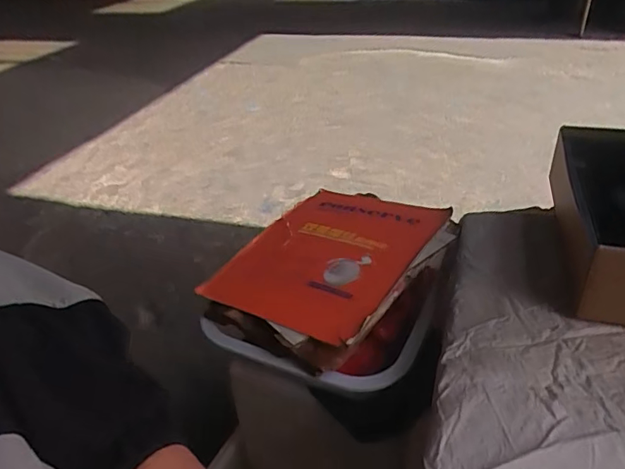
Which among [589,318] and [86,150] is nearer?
[589,318]

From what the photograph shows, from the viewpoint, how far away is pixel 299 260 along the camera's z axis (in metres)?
0.684

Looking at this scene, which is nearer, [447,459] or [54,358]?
[54,358]

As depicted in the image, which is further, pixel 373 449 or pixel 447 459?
pixel 373 449

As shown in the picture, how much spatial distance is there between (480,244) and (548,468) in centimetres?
31.3

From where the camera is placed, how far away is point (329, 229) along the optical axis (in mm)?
741

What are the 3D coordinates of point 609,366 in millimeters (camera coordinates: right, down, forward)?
(277, 123, 461)

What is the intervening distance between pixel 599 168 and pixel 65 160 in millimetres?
1984

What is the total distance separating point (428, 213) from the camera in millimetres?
757

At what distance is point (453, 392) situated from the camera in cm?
46.0

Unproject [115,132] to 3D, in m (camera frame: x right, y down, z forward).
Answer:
(-0.907, -0.471, 2.287)

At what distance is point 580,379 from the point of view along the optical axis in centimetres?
45.3

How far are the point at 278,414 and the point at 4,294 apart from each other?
1.623 feet

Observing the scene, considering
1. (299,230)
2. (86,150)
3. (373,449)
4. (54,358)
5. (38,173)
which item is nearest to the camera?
(54,358)

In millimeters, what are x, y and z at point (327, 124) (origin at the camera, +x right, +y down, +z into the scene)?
(72, -542, 2447)

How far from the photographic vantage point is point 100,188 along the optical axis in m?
2.003

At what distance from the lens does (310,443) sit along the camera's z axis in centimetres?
65.3

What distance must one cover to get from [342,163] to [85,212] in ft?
3.461

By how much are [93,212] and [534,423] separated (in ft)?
5.774

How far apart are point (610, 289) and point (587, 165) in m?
0.253

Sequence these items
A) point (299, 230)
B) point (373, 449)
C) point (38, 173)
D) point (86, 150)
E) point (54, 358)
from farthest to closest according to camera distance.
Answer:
point (86, 150) → point (38, 173) → point (299, 230) → point (373, 449) → point (54, 358)

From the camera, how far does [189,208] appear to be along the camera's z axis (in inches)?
69.97

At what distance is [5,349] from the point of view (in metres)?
0.223
